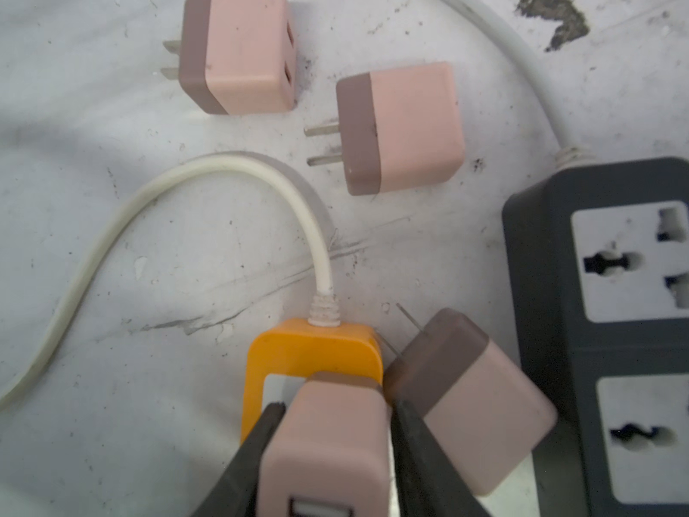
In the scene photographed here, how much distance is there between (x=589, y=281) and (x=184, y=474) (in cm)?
18.0

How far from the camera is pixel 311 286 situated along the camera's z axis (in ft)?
0.444

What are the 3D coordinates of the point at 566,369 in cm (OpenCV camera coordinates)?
(7.1, 3.3, 9.7)

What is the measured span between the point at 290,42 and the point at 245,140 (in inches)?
1.85

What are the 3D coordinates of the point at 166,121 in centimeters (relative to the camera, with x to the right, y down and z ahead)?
(-9.4, -6.8, 14.8)

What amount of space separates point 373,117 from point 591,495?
13.5 centimetres

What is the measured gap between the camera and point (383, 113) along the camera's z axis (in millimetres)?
110

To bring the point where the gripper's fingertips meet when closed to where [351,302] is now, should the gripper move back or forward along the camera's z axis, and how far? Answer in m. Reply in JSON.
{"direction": "forward", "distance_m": 0.037}

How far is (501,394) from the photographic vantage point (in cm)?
10.0

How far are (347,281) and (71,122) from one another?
0.570 ft

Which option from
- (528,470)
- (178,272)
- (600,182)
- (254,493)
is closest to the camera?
(254,493)

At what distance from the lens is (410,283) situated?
0.131m

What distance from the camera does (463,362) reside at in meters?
0.102

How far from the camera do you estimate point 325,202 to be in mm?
137

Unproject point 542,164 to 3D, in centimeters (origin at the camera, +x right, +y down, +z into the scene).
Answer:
(8.6, -3.9, 12.9)

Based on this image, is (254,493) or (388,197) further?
(388,197)

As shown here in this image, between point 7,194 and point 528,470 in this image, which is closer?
point 528,470

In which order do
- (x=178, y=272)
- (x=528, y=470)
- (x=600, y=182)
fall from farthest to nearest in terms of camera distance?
(x=178, y=272)
(x=528, y=470)
(x=600, y=182)

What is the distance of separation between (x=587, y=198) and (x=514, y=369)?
5.8cm

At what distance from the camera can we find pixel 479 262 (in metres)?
0.129

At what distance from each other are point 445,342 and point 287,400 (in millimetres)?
59

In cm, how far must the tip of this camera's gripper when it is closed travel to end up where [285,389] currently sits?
1.9

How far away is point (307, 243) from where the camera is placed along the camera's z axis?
137 millimetres

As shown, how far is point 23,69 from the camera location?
160mm

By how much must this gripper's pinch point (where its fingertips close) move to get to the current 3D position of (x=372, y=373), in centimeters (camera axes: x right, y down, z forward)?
(1.4, -1.1, 0.6)

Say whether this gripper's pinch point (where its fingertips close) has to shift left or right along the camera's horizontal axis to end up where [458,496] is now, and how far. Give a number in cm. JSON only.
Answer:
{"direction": "right", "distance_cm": 2.7}
